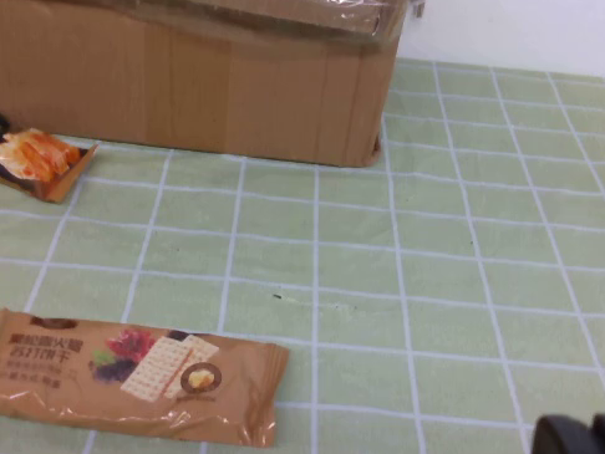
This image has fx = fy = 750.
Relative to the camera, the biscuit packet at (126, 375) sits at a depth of 32.6 centimeters.
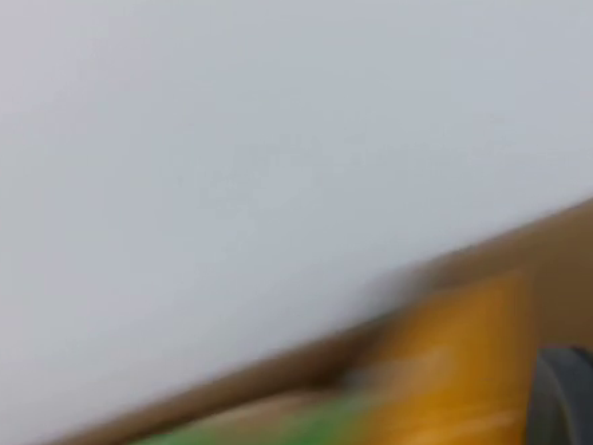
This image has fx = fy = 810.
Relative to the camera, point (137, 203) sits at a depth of 40.3 centimeters.
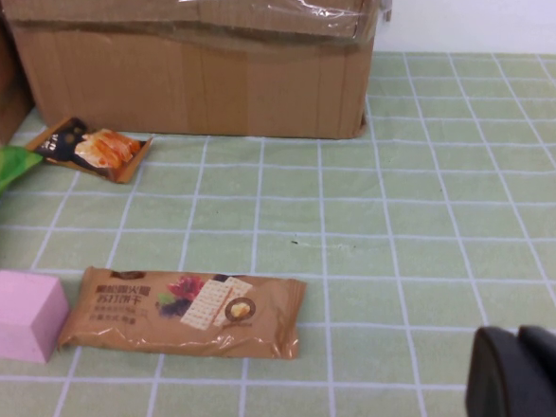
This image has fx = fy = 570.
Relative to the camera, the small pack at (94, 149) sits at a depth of 45.1 centimeters.
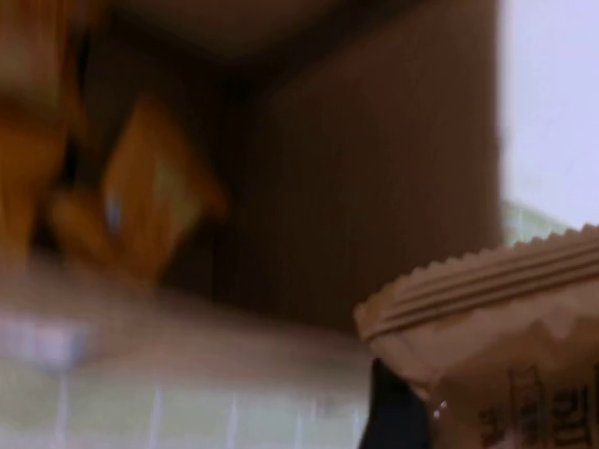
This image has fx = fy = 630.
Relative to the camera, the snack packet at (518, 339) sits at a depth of 10.4 centimeters.
